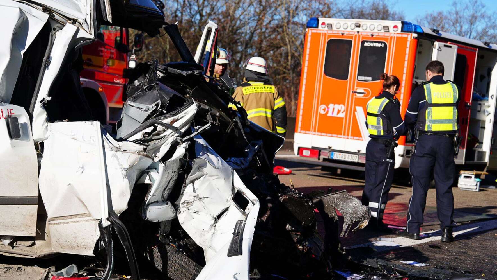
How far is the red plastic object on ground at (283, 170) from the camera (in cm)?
1036.7
